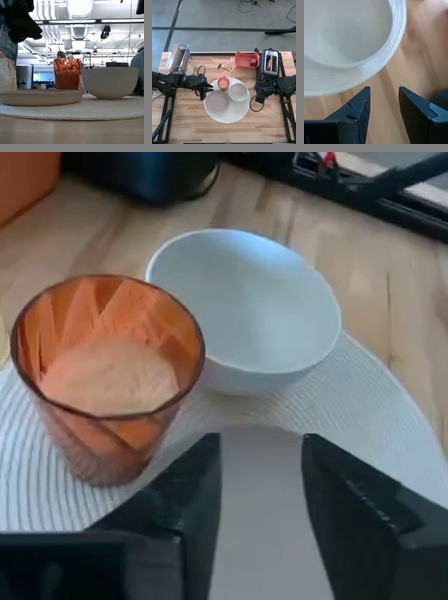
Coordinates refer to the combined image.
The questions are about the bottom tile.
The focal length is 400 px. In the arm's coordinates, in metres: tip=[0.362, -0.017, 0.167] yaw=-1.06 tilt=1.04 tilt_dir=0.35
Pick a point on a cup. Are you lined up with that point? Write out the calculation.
Cup: pixel (109, 376)
Where the gripper would land if lowered vertically: (169, 584)
Offset right in the picture: about -0.053 m
Offset up in the picture: about 0.091 m
Picture right, in the arm's axes = (cos(yaw), sin(yaw)) = (cos(-1.06), sin(-1.06)) = (0.489, -0.872)
Picture up, in the arm's axes = (-sin(yaw), cos(yaw)) = (0.872, 0.489)
Move = offset right * picture right + offset up * picture up = -0.053 * (0.489, -0.872) + 0.091 * (0.872, 0.489) = (0.053, 0.091) m
Target = tip + move = (0.362, -0.017) + (0.053, 0.091) = (0.415, 0.074) m
Distance to move = sqrt(0.053^2 + 0.091^2) = 0.105 m
Lined up (within 0.02 m)? 0.105 >= 0.02, so no
